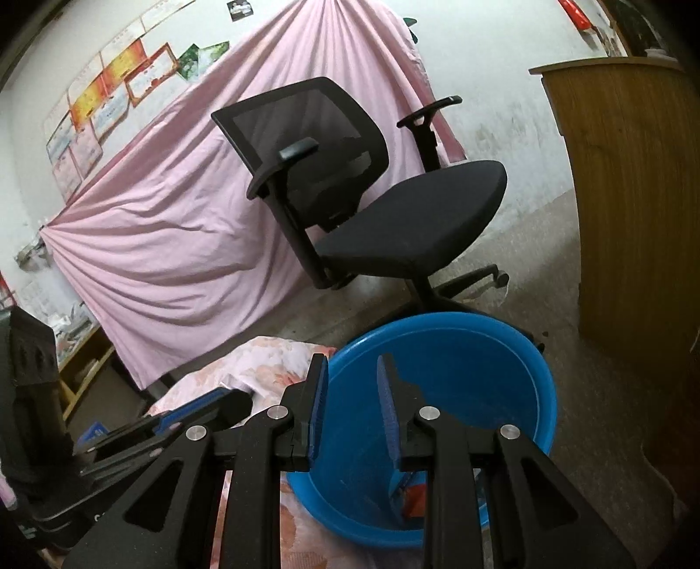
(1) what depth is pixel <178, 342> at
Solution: 42.1 inches.
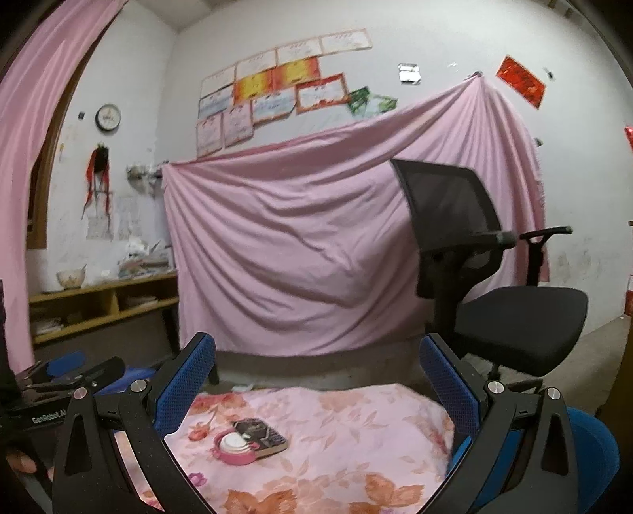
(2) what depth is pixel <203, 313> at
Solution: 45.8 inches.
